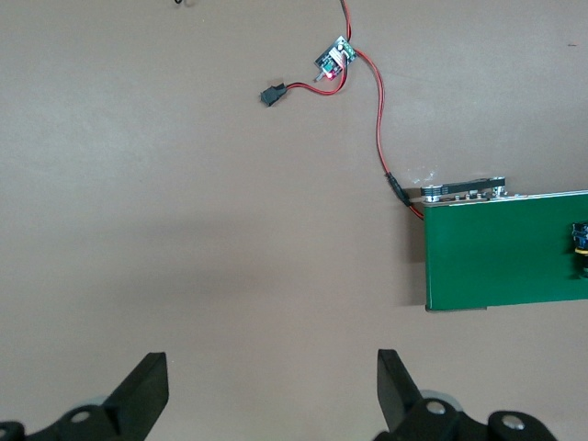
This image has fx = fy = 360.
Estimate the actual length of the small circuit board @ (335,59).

It's about 6.5 centimetres long.

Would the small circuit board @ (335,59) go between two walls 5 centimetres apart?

yes

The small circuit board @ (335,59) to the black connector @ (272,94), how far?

Estimated: 10.1 centimetres.

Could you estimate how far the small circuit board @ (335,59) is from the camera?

I'd estimate 49.6 centimetres.

